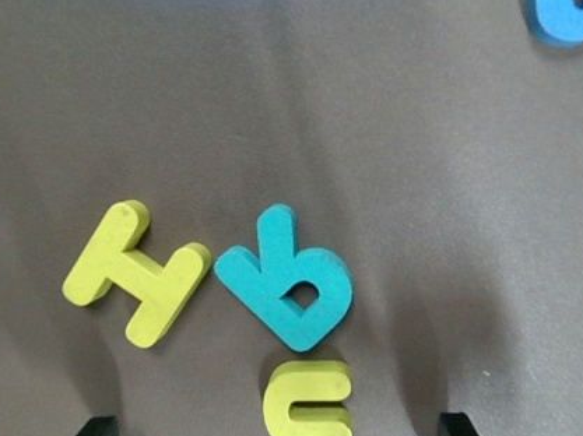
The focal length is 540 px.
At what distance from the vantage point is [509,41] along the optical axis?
13.4 cm

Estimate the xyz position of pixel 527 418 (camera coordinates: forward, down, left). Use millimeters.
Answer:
(148, 56, -66)

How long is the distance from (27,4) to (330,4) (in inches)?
3.14

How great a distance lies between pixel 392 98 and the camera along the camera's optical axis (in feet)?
0.456

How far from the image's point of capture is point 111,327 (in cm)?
15.6

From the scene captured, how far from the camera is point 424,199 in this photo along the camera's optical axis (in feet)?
0.466

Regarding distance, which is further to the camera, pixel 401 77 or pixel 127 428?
pixel 127 428

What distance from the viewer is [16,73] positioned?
5.82 inches

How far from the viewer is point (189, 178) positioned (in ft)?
0.483

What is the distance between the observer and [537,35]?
13.2cm

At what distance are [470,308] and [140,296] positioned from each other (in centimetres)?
8.9

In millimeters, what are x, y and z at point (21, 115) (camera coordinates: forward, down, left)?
(149, -28, 73)

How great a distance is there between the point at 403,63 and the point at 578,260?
2.75 inches

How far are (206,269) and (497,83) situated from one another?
0.090 meters

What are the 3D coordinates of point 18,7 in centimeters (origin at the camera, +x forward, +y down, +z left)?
(14.5, -5.5, 7.2)

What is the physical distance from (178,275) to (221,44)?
62mm

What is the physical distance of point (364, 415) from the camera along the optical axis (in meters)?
0.152

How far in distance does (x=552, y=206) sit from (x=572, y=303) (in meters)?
0.028

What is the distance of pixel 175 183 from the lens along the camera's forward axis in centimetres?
14.8
